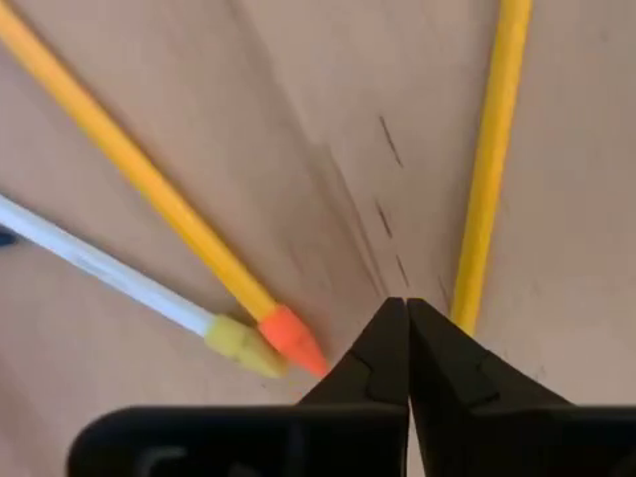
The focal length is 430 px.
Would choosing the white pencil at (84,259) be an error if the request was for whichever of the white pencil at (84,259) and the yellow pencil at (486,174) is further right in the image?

yes

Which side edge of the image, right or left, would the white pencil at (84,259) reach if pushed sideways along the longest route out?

right

